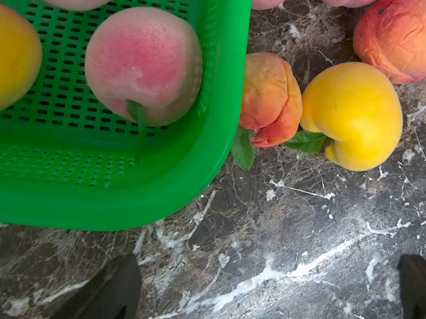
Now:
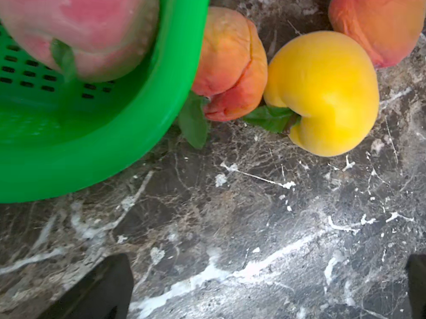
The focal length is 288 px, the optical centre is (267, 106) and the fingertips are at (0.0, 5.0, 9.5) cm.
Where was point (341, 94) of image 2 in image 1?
[367, 120]
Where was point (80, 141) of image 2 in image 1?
[157, 182]
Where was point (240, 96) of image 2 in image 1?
[281, 128]
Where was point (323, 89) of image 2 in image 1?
[350, 117]
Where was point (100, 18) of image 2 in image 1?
[164, 83]
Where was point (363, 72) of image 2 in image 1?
[385, 99]
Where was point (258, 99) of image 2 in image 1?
[295, 128]
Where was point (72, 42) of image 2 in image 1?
[144, 102]
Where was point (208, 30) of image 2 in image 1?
[253, 78]
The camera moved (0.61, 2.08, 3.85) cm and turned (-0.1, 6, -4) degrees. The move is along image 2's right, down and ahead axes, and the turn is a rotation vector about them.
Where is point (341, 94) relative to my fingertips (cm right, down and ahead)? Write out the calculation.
Match in image 1: (367, 120)
Lens distortion: small
With the camera's turn undone = (367, 120) rotated by (0.1, -6, 4) degrees = (333, 125)
Parallax in y = 125 - 94 = 31 px
Pixels from centre = 125 - 106 = 19 px
Depth = (focal length * move down - pixels from centre * move ahead) / parallax = (288 * 2.08 - 19 * 3.85) / 31 = (599.04 - 73.15) / 31 = 525.89 / 31 = 17.0 cm
Right of the camera = (x - centre x) * depth / focal length = (341 - 267) * 17.0 / 288 = 4.4 cm
Down from the camera = (y - centre y) * depth / focal length = (94 - 106) * 17.0 / 288 = -0.7 cm
Offset = (right, down, depth) - fingertips = (4.4, -0.7, 17.0) - (0.0, 5.0, 9.5) = (4.4, -5.7, 7.5) cm
Would closing now pinch that exact spot? no
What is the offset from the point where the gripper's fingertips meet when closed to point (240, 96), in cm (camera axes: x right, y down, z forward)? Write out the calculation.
Match in image 1: (281, 128)
Lens distortion: small, but non-square pixels can throw off triangulation
Estimated depth ≈ 17.5 cm
Right of the camera = (x - centre x) * depth / focal length = (240 - 267) * 17.5 / 288 = -1.6 cm
Down from the camera = (y - centre y) * depth / focal length = (96 - 106) * 17.5 / 288 = -0.6 cm
Offset = (right, down, depth) - fingertips = (-1.6, -0.6, 17.5) - (0.0, 5.0, 9.5) = (-1.6, -5.6, 8.0) cm
Would closing now pinch that exact spot? no
